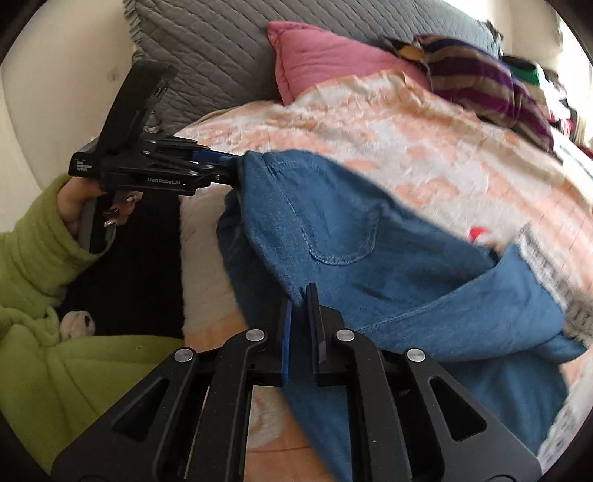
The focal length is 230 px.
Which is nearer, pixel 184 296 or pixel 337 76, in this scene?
pixel 184 296

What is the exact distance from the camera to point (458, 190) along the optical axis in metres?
0.269

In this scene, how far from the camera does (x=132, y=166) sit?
13.8cm

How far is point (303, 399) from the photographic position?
117 millimetres

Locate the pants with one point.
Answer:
[371,252]

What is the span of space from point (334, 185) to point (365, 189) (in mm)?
31

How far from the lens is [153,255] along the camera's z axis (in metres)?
0.244

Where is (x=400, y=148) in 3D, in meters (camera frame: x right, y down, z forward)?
(0.185, -0.157, 0.352)

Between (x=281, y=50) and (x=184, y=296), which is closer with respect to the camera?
(x=184, y=296)

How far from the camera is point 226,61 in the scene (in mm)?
490

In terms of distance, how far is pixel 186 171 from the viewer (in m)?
0.166

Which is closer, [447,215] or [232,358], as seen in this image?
[232,358]

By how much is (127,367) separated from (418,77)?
868 millimetres

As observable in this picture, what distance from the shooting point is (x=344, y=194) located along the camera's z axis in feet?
0.637

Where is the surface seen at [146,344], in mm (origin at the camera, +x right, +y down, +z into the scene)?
(-147, 106, 172)

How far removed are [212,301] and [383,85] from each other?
0.601m

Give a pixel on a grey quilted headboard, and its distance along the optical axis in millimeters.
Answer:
(230,56), 483 millimeters

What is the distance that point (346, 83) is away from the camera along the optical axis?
17.75 inches

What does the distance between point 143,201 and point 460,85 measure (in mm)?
804
